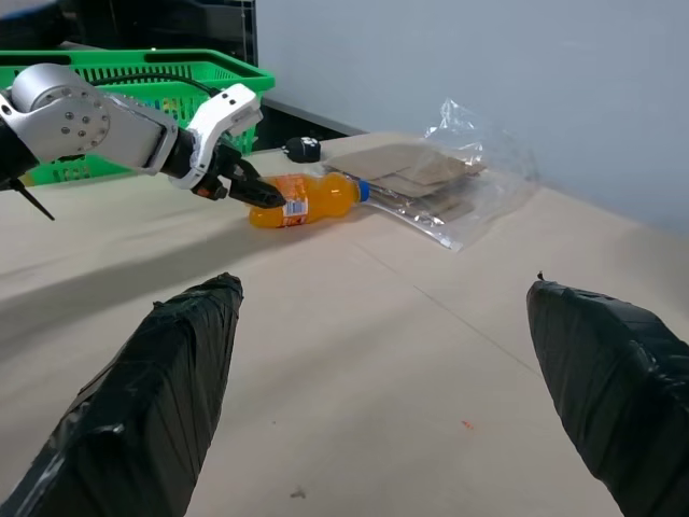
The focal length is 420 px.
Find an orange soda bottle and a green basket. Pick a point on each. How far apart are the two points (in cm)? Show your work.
Orange soda bottle: pixel (328, 196), depth ≈ 50.5 cm
Green basket: pixel (213, 69), depth ≈ 77.7 cm
Offset in the image plane ≈ 35.7 cm
Depth offset = 77.7 − 50.5 = 27.2 cm
Straight-line distance = √(offset in the image plane² + depth offset²) = √(35.7² + 27.2²) = 44.9 cm
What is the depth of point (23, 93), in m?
0.297
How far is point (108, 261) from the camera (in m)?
0.428
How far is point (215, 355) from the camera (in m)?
0.083
